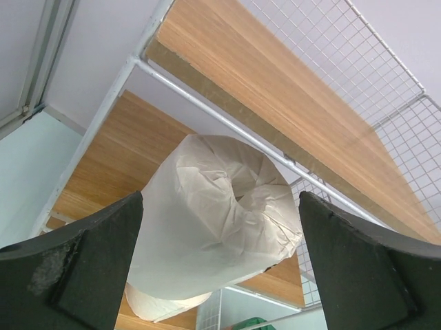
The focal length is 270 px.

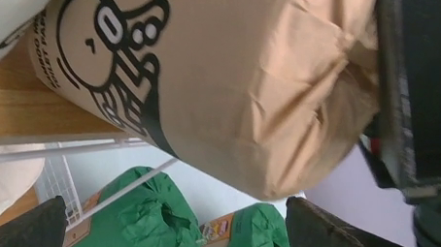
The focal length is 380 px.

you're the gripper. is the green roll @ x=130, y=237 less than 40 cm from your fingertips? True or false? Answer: true
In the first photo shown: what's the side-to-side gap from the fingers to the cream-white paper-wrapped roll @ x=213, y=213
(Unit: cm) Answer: left by 0.3 cm
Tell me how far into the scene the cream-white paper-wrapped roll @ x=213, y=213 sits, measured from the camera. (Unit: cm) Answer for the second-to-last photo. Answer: 15.6 cm
